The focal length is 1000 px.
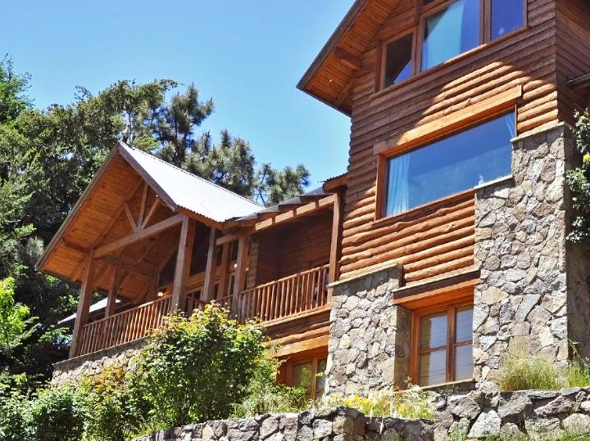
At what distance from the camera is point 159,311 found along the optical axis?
69.6 feet

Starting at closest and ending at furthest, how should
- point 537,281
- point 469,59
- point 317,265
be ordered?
point 537,281
point 469,59
point 317,265

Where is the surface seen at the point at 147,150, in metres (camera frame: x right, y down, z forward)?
(-5.57, -2.62, 37.65)

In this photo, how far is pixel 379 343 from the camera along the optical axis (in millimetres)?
15919

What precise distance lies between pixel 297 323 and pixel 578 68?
6.68 m

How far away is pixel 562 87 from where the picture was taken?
15.3 m

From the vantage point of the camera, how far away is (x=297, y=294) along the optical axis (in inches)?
734

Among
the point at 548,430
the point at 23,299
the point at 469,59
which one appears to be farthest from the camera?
the point at 23,299

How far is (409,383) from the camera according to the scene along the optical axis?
49.7 ft

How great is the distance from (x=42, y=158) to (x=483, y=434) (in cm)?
2513

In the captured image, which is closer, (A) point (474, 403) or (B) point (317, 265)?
(A) point (474, 403)

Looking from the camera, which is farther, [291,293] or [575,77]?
[291,293]

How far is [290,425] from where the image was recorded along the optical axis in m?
12.3

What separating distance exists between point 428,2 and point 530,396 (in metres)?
9.13

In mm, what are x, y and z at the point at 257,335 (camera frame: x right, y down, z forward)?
(-581, 1799, 15635)

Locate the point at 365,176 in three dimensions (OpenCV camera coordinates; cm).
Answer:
(125, -78, 1774)

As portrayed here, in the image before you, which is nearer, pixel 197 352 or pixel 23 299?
pixel 197 352

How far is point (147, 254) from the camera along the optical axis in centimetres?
2511

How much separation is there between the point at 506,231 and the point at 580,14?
4.06m

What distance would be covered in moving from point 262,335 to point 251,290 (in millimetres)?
1489

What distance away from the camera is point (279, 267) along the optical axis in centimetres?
2196

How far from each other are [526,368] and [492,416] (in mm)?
1386

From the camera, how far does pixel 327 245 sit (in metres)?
21.0
